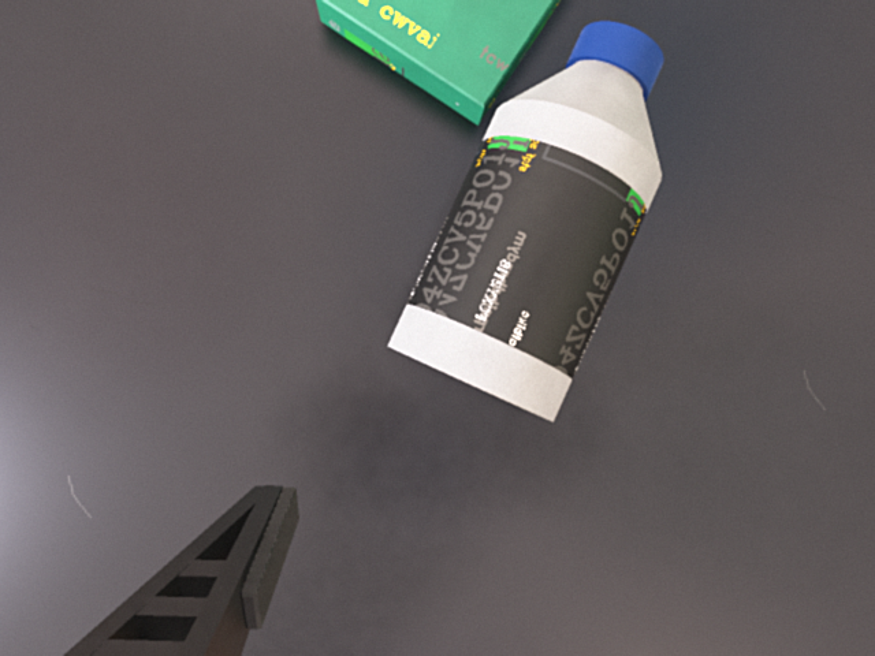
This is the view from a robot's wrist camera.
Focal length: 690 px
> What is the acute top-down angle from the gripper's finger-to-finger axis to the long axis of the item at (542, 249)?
Approx. 66°
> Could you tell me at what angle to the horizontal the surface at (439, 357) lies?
Approx. 28°
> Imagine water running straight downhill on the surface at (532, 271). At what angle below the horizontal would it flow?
Approx. 1°
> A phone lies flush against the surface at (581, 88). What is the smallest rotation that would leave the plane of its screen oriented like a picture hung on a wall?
Approx. 50°
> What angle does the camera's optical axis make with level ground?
Approx. 87°
